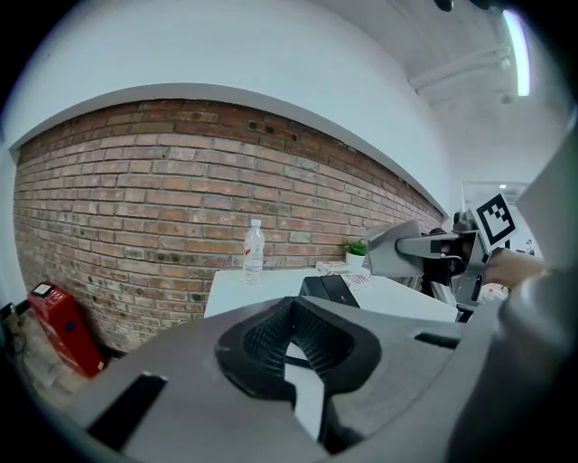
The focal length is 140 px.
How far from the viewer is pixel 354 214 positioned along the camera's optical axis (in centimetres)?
76.2

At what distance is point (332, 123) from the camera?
48.7cm

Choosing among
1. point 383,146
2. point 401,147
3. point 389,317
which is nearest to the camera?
point 389,317

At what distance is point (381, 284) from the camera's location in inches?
21.52

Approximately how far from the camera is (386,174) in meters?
0.852

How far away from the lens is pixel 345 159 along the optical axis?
689 mm

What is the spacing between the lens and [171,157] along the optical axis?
0.394 meters

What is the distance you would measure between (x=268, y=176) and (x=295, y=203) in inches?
6.58

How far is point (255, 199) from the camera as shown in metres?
0.545

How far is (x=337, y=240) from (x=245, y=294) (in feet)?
1.796

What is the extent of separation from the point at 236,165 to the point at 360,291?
70.6cm

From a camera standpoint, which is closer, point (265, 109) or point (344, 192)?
point (265, 109)

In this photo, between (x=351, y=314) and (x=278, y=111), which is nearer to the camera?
(x=351, y=314)

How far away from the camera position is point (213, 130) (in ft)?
1.439

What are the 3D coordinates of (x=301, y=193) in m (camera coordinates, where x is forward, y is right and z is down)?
(0.618, 0.050, -0.176)

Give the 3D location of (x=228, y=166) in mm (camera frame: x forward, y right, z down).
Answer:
(487, -248, -256)

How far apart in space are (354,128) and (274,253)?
0.699 meters

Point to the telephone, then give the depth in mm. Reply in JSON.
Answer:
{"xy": [328, 290], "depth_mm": 321}
